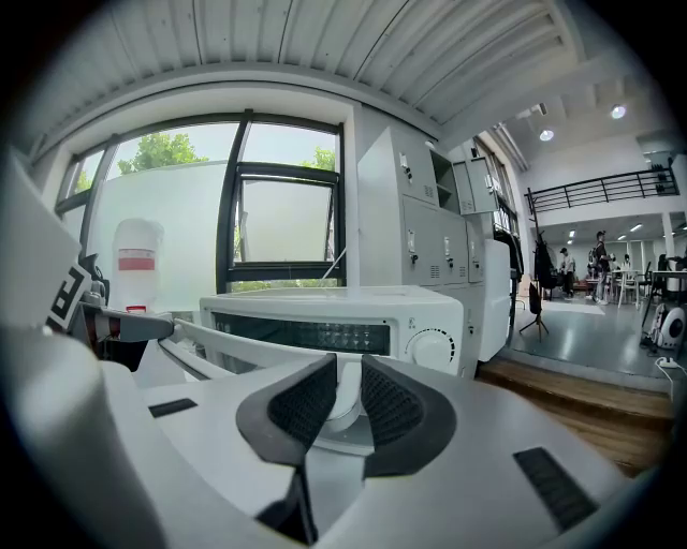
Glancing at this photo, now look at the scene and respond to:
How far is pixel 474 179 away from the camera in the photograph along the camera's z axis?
82.5 cm

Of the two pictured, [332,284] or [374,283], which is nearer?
[374,283]

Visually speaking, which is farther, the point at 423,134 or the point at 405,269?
the point at 423,134

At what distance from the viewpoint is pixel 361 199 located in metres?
1.03

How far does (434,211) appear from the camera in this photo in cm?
79.3

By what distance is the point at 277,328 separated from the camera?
0.43 m

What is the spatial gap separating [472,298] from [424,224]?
651 millimetres

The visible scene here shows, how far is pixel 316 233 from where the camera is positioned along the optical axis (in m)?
1.38

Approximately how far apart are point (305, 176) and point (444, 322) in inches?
57.44

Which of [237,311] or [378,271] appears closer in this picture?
[237,311]

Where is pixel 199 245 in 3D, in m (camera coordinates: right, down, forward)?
(-1.103, -0.229, 0.941)

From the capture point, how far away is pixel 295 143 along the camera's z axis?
1.24 metres

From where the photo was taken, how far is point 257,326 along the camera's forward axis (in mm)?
358

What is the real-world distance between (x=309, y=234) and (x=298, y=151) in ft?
2.67

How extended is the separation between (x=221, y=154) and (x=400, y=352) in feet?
5.68

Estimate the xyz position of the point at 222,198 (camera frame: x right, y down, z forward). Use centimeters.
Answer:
(-90.6, -55.8, 93.6)

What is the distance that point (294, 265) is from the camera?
117.0 cm

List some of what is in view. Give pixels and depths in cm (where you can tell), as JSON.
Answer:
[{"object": "handle", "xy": [346, 375]}, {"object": "oven", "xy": [322, 310], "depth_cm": 18.3}]
